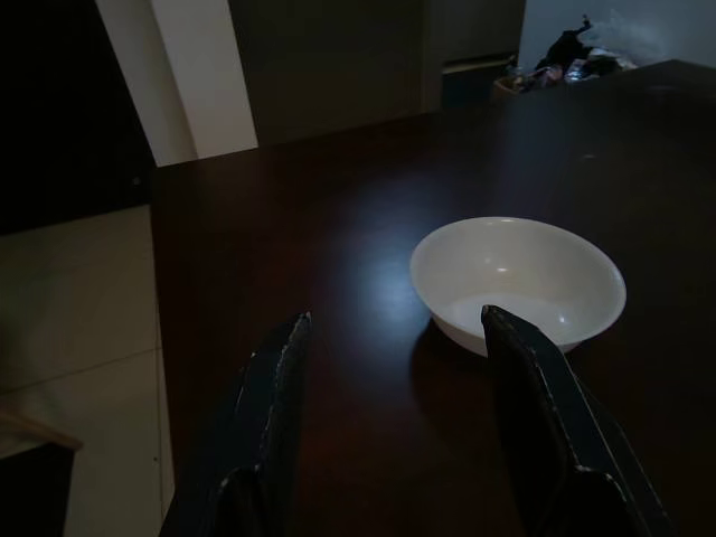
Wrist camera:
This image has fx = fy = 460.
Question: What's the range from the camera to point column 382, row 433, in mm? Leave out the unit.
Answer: 261

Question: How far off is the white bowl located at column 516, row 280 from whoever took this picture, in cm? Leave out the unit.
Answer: 34.8

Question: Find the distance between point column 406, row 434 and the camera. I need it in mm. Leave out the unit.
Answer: 260

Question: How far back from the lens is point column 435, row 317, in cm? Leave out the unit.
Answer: 29.5

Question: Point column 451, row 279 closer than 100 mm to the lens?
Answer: no

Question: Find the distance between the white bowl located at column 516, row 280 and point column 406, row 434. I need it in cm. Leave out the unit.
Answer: 15.5

